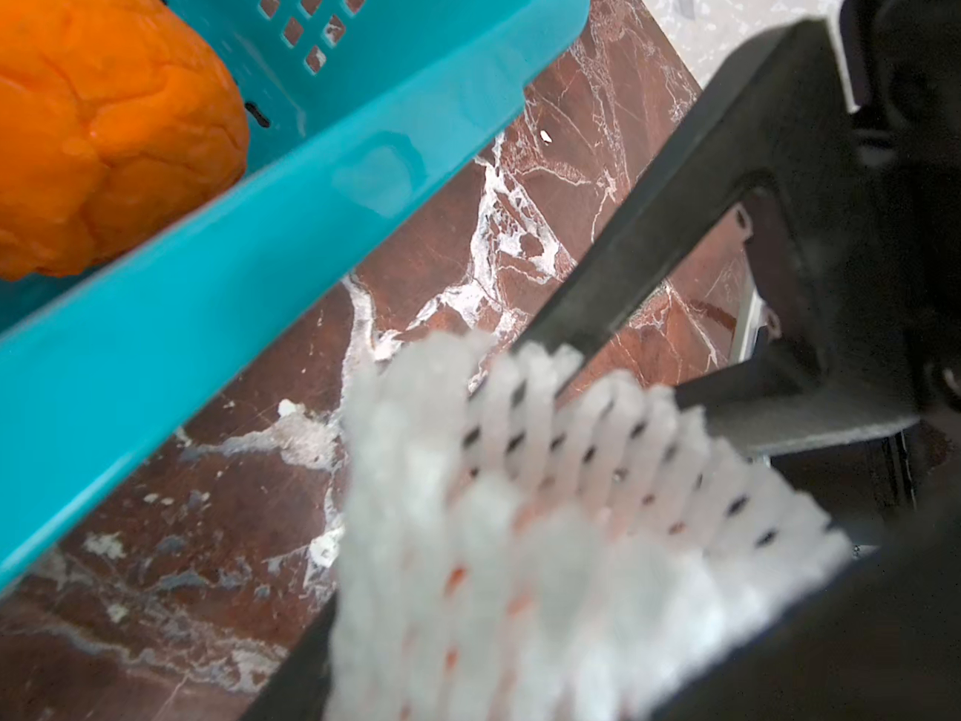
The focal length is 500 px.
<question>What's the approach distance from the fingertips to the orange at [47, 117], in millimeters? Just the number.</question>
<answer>30</answer>
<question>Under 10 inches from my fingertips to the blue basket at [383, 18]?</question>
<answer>Yes.</answer>
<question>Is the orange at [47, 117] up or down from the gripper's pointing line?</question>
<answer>up</answer>
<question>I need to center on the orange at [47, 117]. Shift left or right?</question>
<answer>left</answer>
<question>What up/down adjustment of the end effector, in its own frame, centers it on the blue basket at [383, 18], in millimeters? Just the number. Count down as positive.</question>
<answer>-91</answer>
